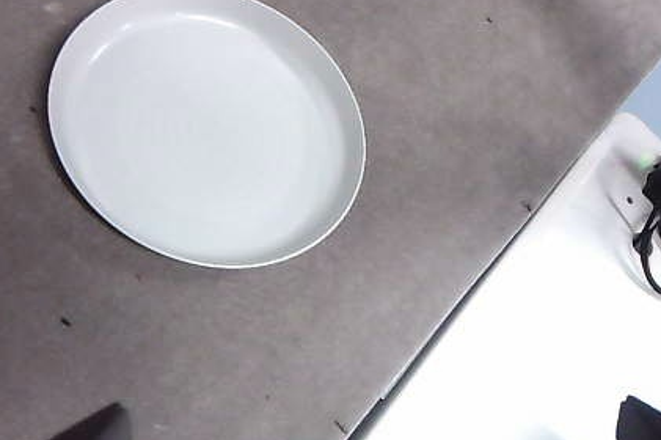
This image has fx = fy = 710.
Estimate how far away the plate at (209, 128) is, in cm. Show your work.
True span: about 18.7 cm
Opposite edges: (53, 75), (361, 177)
Apparent span = sqrt((361 - 53)^2 + (177 - 75)^2) = 324 px
Distance = focal length * true span / apparent span = 710 * 18.7 / 324 = 41.0 cm
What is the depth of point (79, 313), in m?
0.373
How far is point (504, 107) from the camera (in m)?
0.550
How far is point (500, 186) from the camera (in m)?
0.521
